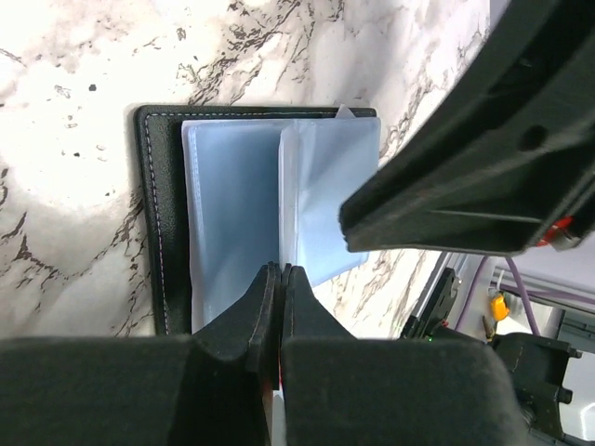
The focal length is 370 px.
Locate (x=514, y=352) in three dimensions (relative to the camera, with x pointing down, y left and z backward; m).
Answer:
(0.124, -0.213, -0.358)

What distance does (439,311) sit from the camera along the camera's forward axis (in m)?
0.449

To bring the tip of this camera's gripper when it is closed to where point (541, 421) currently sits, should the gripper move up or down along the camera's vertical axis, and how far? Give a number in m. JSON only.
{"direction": "down", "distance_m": 0.157}

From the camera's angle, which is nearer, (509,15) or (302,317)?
(302,317)

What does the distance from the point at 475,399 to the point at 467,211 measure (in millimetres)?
132

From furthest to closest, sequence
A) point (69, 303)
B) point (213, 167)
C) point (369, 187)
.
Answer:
point (369, 187)
point (213, 167)
point (69, 303)

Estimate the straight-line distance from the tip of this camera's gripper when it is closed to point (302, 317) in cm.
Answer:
6.0

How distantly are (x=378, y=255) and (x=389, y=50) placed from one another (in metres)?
0.151

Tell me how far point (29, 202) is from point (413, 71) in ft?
0.842

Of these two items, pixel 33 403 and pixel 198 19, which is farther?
pixel 198 19

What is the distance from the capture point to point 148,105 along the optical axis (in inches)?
4.86

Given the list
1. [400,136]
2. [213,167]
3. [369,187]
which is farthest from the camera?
[400,136]

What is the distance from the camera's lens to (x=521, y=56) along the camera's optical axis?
126mm

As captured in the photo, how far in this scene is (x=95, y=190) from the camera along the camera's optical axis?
118 mm

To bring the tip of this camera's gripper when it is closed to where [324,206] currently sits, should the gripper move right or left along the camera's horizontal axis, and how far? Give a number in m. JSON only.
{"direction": "right", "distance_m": 0.021}

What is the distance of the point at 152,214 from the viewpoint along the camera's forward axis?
0.132 meters

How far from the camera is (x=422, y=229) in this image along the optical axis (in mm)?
159

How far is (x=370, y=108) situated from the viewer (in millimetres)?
236

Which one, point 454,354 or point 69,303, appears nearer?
point 454,354

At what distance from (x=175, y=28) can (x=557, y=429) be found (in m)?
0.414

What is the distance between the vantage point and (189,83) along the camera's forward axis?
0.135 m

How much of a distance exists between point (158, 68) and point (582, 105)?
0.136m

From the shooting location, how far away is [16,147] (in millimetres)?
99

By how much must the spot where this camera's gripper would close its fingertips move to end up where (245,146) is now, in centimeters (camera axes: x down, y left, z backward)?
(-5.3, 1.6, -0.4)

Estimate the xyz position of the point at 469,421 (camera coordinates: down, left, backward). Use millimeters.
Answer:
(16, -14, -29)

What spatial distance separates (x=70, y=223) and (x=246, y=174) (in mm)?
68

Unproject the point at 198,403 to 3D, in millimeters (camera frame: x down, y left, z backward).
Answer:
(19, 11, -39)
